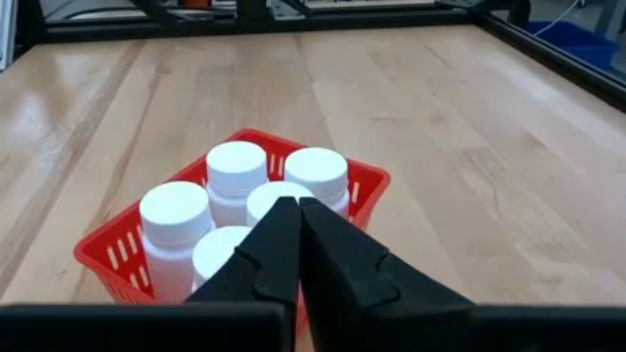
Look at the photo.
(1) Edge to edge, how wide is the round white cap at (173, 206)?
Solution: About 3.4 centimeters.
(2) How far is the red basket at (107, 252) to the round white cap at (173, 206)?
Solution: About 4.8 centimeters.
